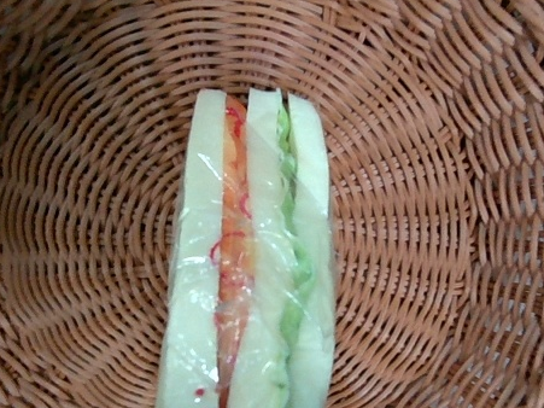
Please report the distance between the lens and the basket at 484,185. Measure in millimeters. Around 197 mm.
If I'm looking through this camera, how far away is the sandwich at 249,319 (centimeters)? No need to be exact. Around 12 cm.
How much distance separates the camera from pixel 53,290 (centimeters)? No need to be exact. Around 21 cm.
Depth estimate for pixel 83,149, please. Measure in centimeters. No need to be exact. Around 21 cm.
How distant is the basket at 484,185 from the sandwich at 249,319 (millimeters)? Around 132 mm.
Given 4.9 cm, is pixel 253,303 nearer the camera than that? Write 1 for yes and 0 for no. 0
